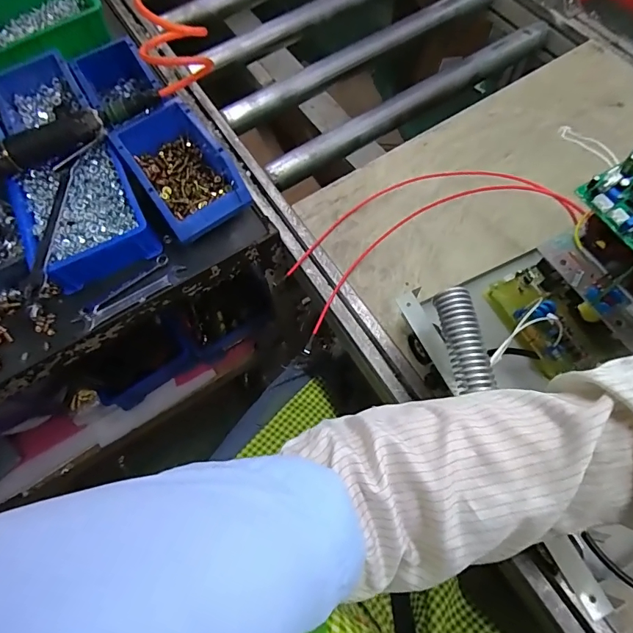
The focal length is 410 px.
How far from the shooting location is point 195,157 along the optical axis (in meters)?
0.60

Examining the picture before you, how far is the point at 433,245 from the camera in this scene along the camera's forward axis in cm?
56.7

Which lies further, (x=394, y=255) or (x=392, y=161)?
(x=392, y=161)

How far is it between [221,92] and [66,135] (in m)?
0.63

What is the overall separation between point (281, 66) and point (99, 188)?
635 millimetres

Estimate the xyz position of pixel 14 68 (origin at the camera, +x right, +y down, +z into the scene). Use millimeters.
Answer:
(-453, -372, 621)

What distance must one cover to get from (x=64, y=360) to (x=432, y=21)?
823mm

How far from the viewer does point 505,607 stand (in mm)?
511

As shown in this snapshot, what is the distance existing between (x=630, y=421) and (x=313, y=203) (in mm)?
468

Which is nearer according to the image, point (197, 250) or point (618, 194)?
point (618, 194)

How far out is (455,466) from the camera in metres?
0.23

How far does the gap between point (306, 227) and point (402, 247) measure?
0.14 meters

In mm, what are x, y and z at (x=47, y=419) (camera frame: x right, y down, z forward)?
(-538, 206, 828)

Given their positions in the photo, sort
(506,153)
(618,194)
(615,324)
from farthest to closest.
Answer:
(506,153) > (615,324) > (618,194)

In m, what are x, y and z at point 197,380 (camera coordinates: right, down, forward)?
(-0.261, 0.141, 0.906)

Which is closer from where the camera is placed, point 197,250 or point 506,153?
point 197,250

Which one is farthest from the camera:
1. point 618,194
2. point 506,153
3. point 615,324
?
point 506,153

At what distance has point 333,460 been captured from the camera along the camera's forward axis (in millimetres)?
228

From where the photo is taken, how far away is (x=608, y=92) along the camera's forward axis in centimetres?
64.7

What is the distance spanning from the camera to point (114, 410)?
881mm

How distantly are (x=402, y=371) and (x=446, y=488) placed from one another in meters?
0.28

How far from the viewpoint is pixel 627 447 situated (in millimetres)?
219

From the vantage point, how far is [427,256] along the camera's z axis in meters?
0.56
